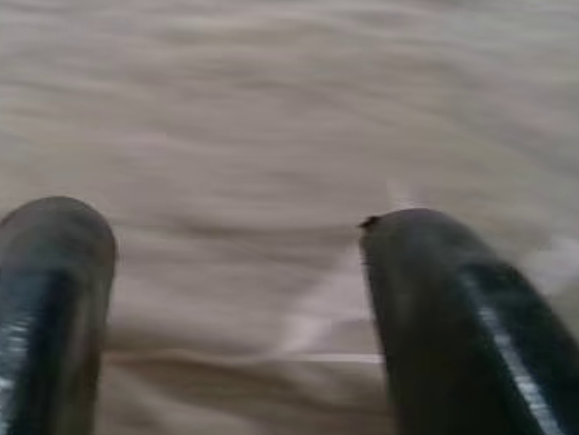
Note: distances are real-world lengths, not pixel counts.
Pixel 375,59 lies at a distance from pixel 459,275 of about 0.22 metres.
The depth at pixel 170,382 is 0.21 metres.
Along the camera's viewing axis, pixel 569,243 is 0.25 metres out.
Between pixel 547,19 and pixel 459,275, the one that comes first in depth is pixel 459,275.
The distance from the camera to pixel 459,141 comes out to 0.27 metres.
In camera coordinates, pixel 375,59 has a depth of 0.28 metres.
